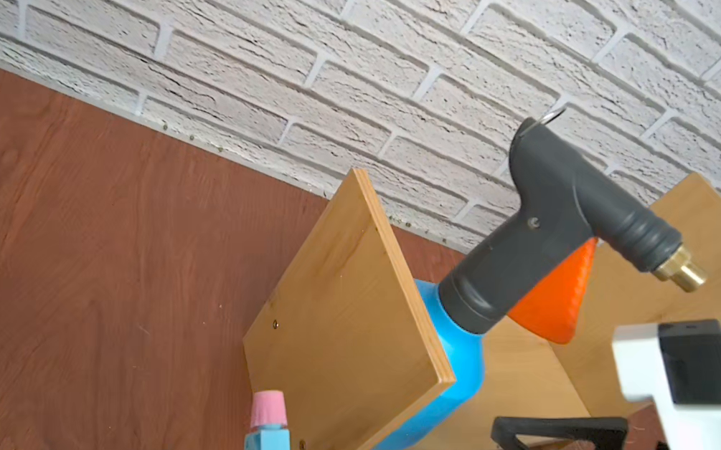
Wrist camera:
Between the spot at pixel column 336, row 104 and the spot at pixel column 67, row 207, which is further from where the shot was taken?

The spot at pixel column 336, row 104.

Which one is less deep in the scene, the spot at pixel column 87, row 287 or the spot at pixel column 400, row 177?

The spot at pixel column 87, row 287.

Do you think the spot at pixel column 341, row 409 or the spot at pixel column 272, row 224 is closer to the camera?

The spot at pixel column 341, row 409.

